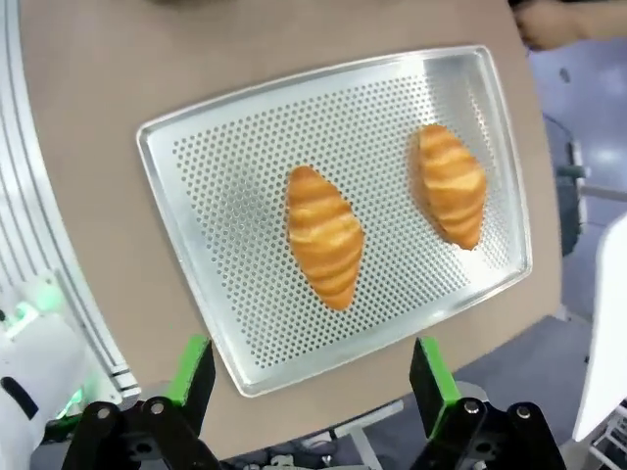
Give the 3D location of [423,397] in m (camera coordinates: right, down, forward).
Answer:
(0.038, 0.054, 0.112)

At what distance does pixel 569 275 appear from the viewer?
5.351 feet

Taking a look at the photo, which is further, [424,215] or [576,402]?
[576,402]

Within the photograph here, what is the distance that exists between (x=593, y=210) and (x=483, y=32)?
183.6cm

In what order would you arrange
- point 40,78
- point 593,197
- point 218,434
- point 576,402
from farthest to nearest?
point 576,402, point 593,197, point 218,434, point 40,78

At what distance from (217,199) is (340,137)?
0.136 meters

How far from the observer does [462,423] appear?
0.082 metres

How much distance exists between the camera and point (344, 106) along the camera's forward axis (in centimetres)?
33.9

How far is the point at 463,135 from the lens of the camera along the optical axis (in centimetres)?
37.3

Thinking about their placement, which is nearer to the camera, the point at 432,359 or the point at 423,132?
the point at 432,359

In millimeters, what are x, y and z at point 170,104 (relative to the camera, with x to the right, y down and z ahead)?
(-138, -132, 304)

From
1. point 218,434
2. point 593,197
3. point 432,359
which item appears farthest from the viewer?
point 593,197

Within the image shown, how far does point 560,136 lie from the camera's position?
147.3 cm

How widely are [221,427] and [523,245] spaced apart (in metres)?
0.453

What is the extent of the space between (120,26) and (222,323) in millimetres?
330

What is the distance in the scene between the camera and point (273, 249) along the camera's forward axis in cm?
35.2

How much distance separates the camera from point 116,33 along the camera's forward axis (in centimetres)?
27.4

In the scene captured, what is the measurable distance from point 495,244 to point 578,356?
2274mm

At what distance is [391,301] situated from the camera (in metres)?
0.393

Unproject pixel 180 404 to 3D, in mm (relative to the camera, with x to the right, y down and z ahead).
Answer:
(-40, 49, 95)

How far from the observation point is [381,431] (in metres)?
1.583

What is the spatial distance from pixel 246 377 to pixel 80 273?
0.293 meters

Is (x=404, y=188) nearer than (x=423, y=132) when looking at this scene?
No
